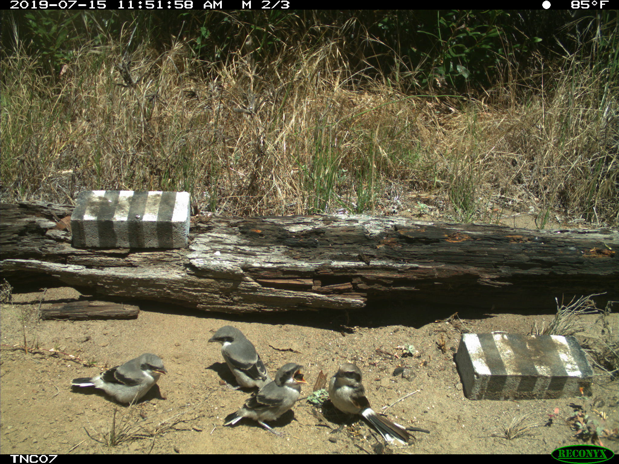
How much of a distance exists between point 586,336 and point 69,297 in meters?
3.98

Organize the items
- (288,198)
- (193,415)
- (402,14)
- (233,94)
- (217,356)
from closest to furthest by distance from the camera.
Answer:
(193,415), (217,356), (288,198), (233,94), (402,14)

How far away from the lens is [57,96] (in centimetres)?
515

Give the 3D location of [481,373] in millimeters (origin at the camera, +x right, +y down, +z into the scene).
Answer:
(1090, 894, 2566)

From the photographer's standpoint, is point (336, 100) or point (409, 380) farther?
point (336, 100)

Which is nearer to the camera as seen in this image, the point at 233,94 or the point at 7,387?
the point at 7,387

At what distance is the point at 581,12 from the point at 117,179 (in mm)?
6748

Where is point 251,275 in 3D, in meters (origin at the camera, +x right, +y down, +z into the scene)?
(-0.43, 0.32, 2.98)

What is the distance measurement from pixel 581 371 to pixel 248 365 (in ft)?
7.02

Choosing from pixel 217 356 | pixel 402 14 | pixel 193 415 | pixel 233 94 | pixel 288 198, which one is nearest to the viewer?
pixel 193 415

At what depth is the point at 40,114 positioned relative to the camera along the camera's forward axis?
4.81m

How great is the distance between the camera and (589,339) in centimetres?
304

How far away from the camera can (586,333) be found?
311 cm

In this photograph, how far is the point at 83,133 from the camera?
184 inches

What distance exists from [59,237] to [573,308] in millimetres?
4026

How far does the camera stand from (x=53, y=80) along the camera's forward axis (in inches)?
213

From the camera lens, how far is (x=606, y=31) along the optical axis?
5.45m

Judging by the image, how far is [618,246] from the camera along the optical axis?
3170mm

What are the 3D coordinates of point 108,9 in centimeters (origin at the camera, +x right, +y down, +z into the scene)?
(-290, -321, 586)

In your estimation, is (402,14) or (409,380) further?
(402,14)

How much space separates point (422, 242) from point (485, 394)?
1125 mm

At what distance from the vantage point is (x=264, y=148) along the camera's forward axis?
4219 mm

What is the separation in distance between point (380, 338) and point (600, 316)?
5.90 ft
